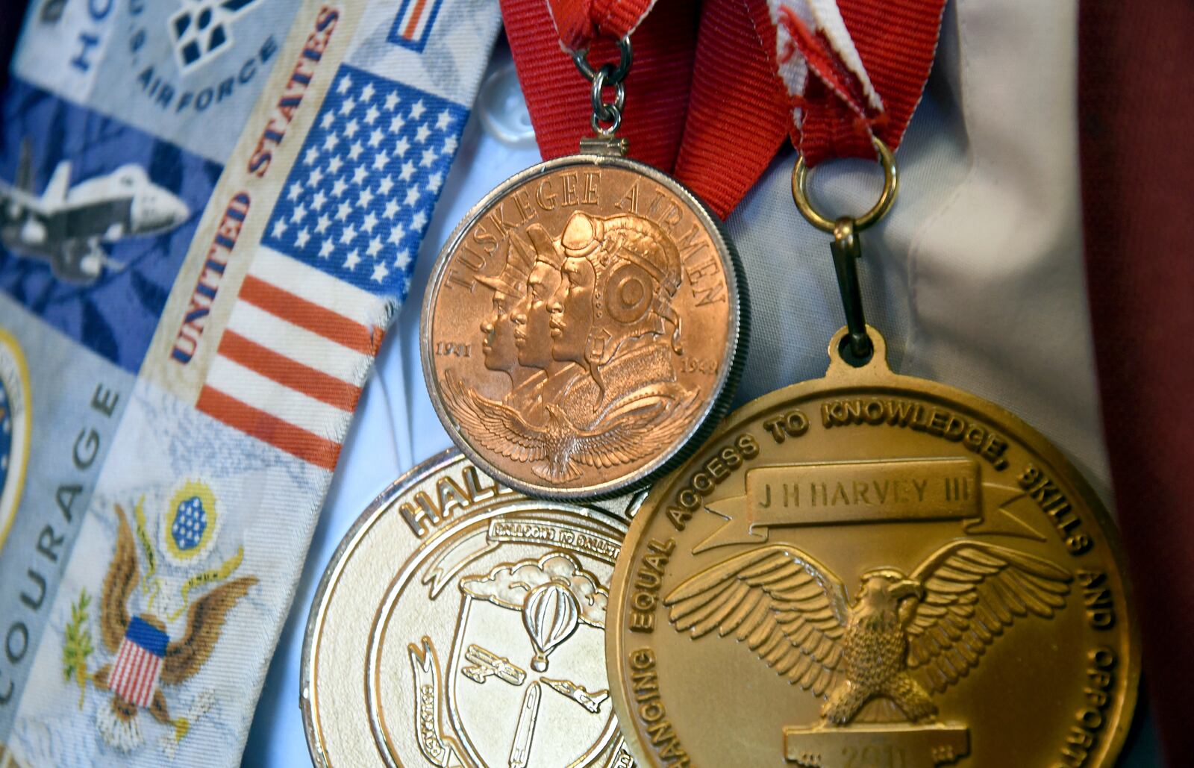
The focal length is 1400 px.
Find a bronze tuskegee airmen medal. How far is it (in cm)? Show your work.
Location: (583, 319)
Edges: (543, 495), (626, 39)
Apparent size = √((626 - 543)² + (495 - 39)²) = 463 px
Actual size ≈ 5.6 cm
Distance = focal length × actual size / apparent size = 1400 × 5.6 / 463 = 16.9 cm
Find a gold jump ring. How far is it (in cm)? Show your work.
Location: (863, 218)
Edges: (797, 203), (898, 180)
Apparent size = √((898 - 797)² + (203 - 180)²) = 104 px
Actual size ≈ 1.2 cm
Distance = focal length × actual size / apparent size = 1400 × 1.2 / 104 = 16.2 cm
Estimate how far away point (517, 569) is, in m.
0.183
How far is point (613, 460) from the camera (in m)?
0.165
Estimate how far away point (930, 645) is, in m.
0.160
